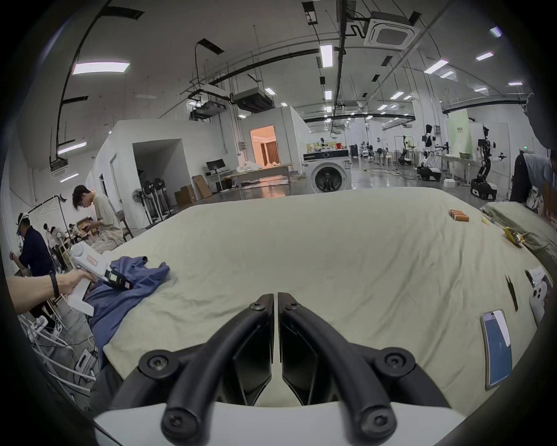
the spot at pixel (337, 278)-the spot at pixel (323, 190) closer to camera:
The spot at pixel (337, 278).
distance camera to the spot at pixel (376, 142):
6.86 m.
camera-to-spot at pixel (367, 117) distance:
6.51 m.
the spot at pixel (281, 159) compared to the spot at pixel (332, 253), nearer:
The spot at pixel (332, 253).
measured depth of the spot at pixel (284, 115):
6.00 m.
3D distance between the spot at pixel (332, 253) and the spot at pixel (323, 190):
1.86 m.
